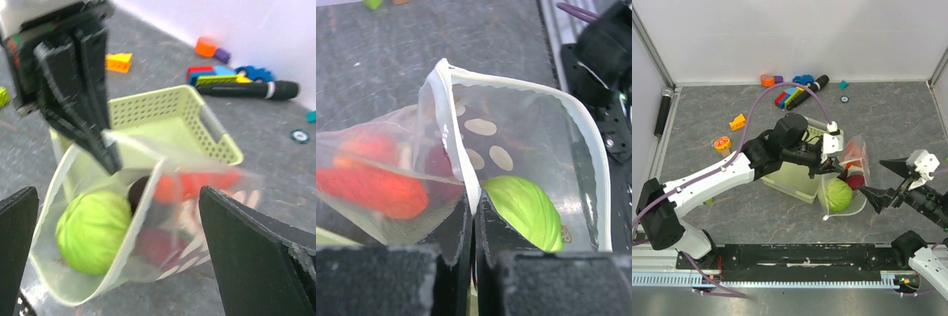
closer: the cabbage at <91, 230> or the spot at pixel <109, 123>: the spot at pixel <109, 123>
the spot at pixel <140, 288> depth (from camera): 0.42 meters
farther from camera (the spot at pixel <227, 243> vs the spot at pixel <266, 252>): the spot at pixel <227, 243>
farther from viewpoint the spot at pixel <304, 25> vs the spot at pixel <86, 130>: the spot at pixel <304, 25>
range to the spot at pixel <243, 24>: 0.73 meters
